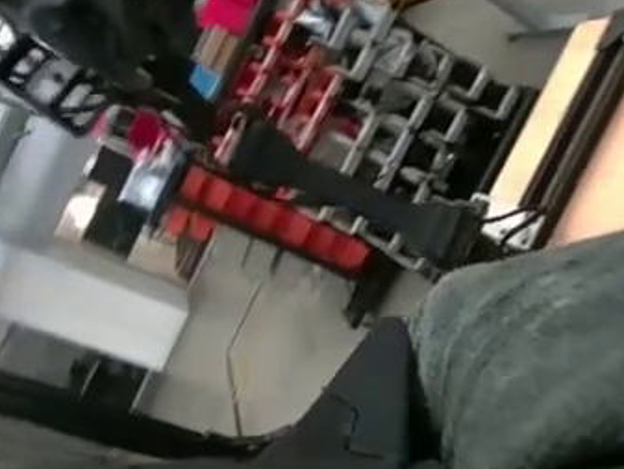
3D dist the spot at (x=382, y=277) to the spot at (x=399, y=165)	0.82 meters.
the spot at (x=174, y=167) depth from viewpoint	2.71 meters.
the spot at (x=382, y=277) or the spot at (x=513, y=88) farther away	The spot at (x=382, y=277).
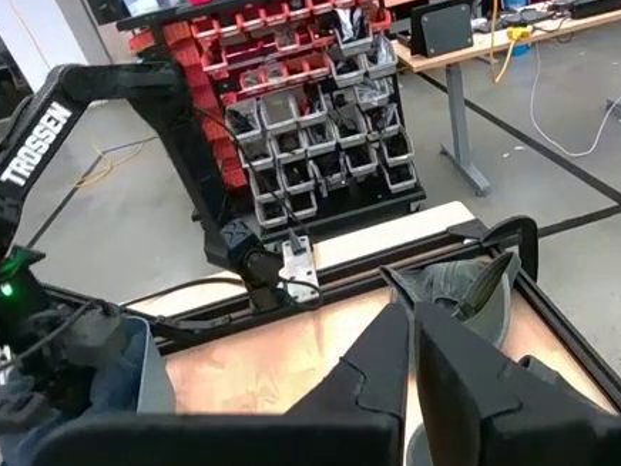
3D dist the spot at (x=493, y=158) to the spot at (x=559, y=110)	0.82 meters.
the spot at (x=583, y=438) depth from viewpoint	0.03 meters.
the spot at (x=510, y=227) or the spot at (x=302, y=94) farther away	The spot at (x=302, y=94).
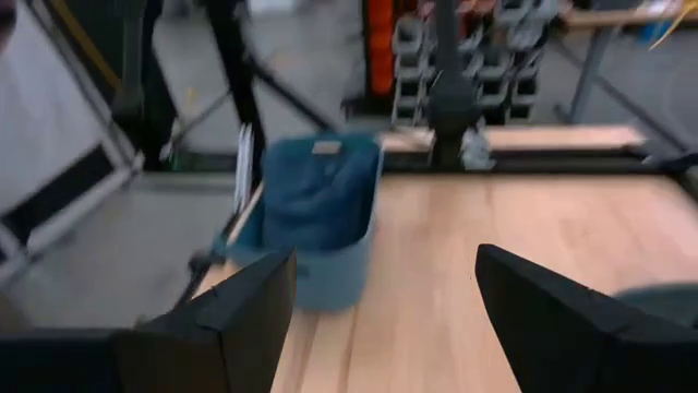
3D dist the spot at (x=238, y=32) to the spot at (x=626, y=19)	2.09 meters.
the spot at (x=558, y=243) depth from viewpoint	0.49 meters.
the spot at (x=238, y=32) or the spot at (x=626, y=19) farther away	The spot at (x=626, y=19).
